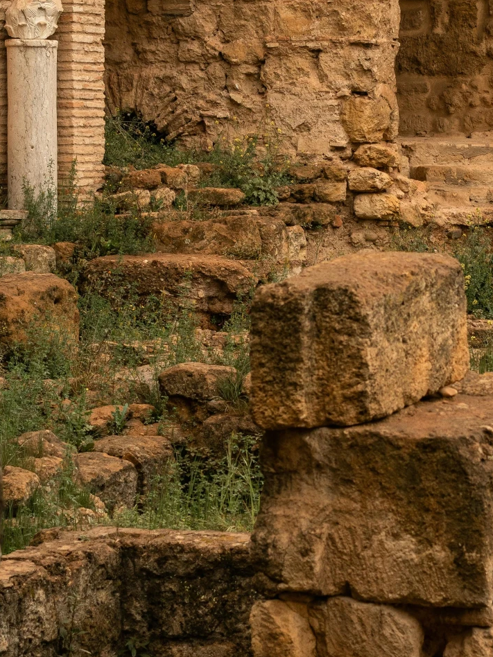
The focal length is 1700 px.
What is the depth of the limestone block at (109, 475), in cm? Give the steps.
Edges: (74, 478), (137, 478)
Actual size ≈ 24.9 cm
Apparent size = 137 - 74 = 63 px
Distance = focal length · actual size / apparent size = 1700 · 24.9 / 63 = 671.9 cm
